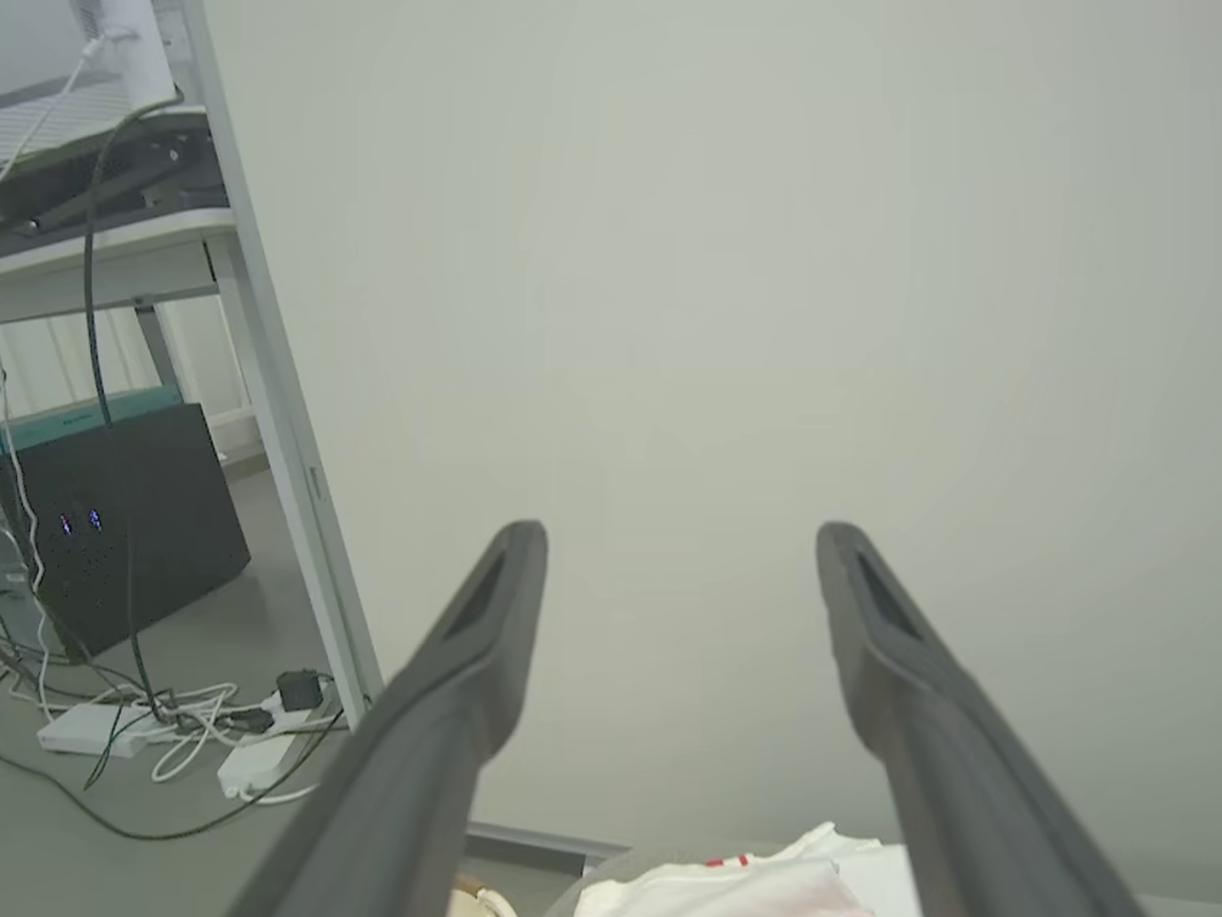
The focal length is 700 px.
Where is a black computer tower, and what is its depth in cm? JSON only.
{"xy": [122, 483], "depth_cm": 147.0}
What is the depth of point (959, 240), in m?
0.477
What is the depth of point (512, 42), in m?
0.518
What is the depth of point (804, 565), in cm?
59.2
